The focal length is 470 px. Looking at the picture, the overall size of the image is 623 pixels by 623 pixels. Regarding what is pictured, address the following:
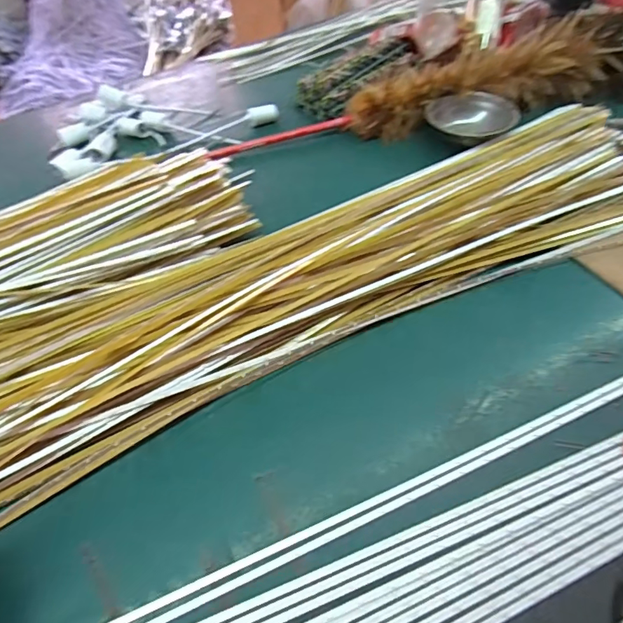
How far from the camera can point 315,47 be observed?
1.01m

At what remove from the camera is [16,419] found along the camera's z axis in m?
0.42

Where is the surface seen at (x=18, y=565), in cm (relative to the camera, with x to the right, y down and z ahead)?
(-23.6, 20.5, 36.8)

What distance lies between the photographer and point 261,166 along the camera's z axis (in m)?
0.70

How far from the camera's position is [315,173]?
0.71 metres

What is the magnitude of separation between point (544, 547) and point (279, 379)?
26.3 cm

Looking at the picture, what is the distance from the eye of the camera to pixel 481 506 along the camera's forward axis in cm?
36.9

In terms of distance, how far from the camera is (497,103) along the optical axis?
72.0cm

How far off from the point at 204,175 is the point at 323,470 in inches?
16.39

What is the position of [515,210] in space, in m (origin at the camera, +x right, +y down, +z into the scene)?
(0.249, -0.123, 0.573)

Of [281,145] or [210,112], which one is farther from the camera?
[210,112]

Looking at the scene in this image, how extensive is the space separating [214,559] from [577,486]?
11.76 inches

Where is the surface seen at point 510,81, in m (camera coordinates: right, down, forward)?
(0.301, -0.347, 0.716)

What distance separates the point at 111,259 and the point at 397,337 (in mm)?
345

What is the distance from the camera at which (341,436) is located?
1.414 feet

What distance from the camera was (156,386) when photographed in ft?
1.49

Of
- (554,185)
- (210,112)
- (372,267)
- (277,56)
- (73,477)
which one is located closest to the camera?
(73,477)

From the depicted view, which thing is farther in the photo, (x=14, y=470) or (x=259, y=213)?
(x=259, y=213)

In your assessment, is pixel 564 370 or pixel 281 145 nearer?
pixel 564 370

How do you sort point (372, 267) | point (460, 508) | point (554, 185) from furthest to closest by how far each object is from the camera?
point (554, 185) → point (372, 267) → point (460, 508)

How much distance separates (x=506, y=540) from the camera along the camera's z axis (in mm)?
353

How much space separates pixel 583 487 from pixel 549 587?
3.30 inches

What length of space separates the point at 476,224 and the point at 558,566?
0.37 meters
